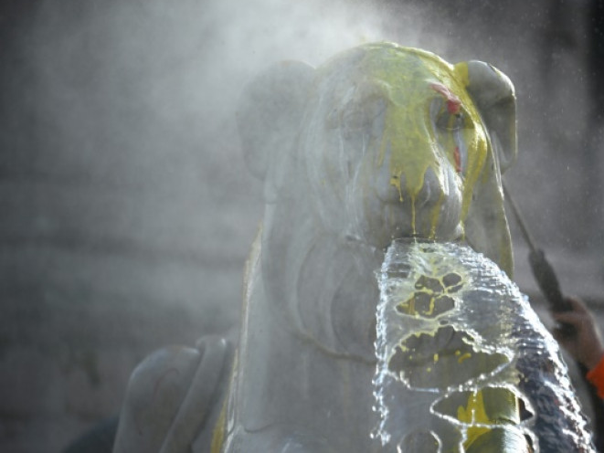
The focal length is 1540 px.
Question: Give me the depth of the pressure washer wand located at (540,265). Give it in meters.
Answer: 4.18 m

